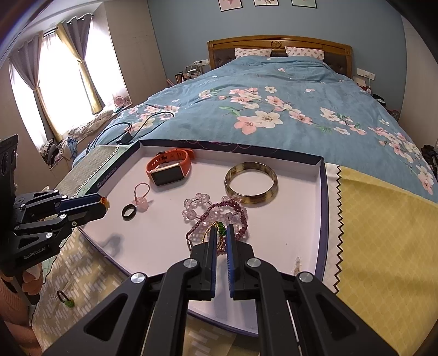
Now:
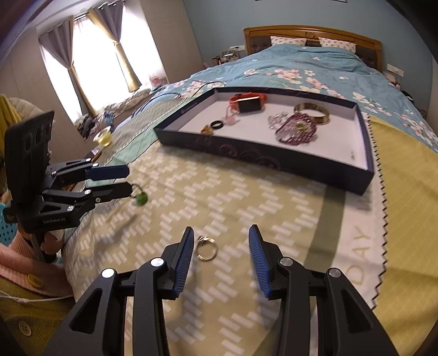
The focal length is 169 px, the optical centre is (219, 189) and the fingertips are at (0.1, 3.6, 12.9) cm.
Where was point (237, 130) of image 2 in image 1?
[147, 223]
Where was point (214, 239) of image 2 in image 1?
out of view
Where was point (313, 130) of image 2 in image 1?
[243, 226]
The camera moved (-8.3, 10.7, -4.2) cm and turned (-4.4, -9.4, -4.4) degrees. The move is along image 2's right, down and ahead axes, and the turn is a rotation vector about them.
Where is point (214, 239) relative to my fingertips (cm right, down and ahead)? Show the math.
Match in image 1: out of view, so can't triangulate
Estimated depth ≈ 13.8 cm
Right of the camera = (x − centre x) × depth ÷ focal length = (214 − 219) × 13.8 ÷ 169 = -0.4 cm
Down from the camera = (y − centre y) × depth ÷ focal length = (239 − 189) × 13.8 ÷ 169 = 4.1 cm
From the fingertips = (right, down, depth) − fingertips = (-0.4, 4.1, 13.8) − (0.1, 3.6, 12.9) = (-0.5, 0.5, 0.9) cm
Would closing now pinch that exact spot? maybe
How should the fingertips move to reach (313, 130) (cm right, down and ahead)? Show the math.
Match in image 1: (243, 226)
Lens distortion: too large to triangulate
Estimated depth ≈ 18.6 cm
Right of the camera ≈ 12.2 cm
Down from the camera ≈ -7.7 cm
From the fingertips = (right, down, depth) − fingertips = (12.2, -7.7, 18.6) − (0.1, 3.6, 12.9) = (12.1, -11.3, 5.7) cm
Would closing now pinch that exact spot? no
